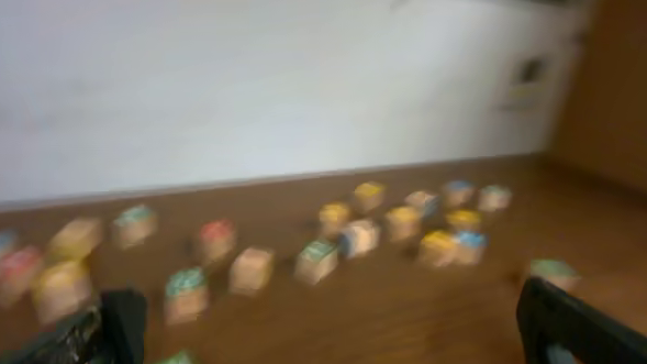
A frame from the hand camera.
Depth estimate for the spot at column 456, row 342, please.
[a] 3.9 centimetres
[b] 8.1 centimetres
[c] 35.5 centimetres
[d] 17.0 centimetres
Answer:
c
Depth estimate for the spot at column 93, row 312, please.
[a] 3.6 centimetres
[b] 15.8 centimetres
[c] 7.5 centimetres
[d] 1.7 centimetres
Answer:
c
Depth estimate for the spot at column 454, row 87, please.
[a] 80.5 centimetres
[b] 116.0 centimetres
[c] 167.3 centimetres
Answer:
a
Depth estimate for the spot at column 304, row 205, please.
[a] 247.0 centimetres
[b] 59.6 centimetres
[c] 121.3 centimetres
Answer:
b
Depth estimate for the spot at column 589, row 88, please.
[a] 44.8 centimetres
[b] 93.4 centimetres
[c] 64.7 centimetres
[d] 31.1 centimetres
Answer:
b
